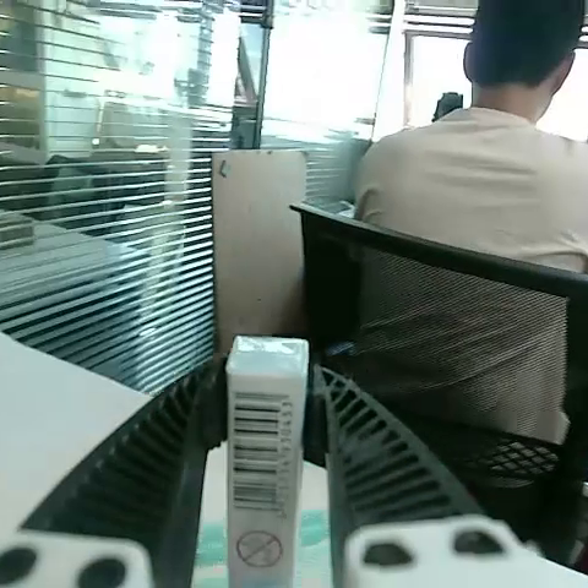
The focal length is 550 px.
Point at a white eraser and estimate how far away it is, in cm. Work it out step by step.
Location: (266, 368)
Edge pixels: (229, 462), (301, 462)
Size in the image = 301 - 229 = 72 px
Actual size: about 1.7 cm
Distance = focal length * actual size / size in the image = 550 * 1.7 / 72 = 13.0 cm
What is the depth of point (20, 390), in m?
0.658
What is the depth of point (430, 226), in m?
0.875
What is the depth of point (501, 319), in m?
0.768
